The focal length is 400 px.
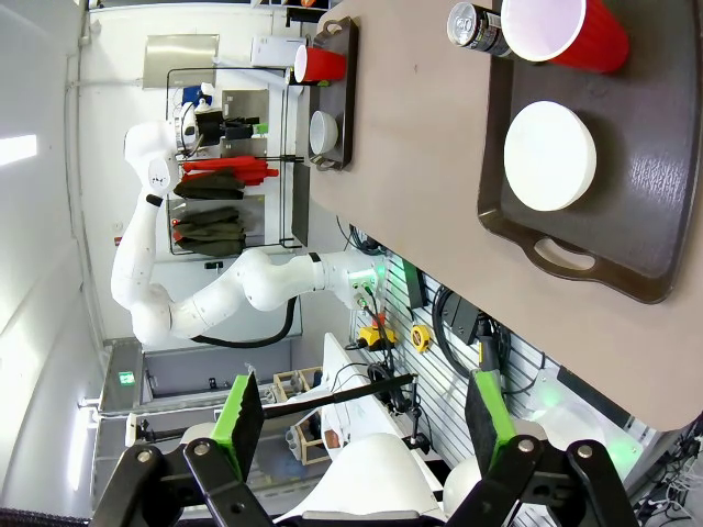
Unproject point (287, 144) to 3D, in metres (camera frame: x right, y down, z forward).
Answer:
(-0.750, -1.374, 4.078)

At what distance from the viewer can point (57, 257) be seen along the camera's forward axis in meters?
3.115

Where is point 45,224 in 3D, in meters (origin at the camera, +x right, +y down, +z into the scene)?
(-2.885, -0.445, 2.873)

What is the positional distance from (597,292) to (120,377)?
4878 millimetres

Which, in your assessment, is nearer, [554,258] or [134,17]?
[554,258]

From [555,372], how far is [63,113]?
446.2 centimetres

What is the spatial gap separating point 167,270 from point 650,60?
4709 mm

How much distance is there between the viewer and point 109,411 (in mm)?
3640

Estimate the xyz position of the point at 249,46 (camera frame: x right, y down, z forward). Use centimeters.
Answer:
(-110.8, -233.3, 355.9)

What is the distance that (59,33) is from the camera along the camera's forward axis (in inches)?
100.35

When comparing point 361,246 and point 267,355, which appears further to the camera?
point 267,355

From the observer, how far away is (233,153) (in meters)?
3.995

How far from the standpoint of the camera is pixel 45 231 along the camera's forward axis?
286.9cm

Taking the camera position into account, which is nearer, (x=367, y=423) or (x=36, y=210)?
(x=367, y=423)

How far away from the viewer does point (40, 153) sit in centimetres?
265.9

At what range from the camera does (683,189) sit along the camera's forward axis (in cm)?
26.8

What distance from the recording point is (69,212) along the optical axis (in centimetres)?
338.2

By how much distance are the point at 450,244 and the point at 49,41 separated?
406.4 centimetres

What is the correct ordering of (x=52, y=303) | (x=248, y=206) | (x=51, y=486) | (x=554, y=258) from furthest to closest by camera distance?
(x=248, y=206) → (x=52, y=303) → (x=51, y=486) → (x=554, y=258)

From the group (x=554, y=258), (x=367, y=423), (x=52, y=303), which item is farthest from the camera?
(x=52, y=303)

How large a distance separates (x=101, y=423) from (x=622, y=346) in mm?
4637

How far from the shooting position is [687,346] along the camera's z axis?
0.905 ft

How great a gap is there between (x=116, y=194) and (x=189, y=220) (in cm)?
88.6
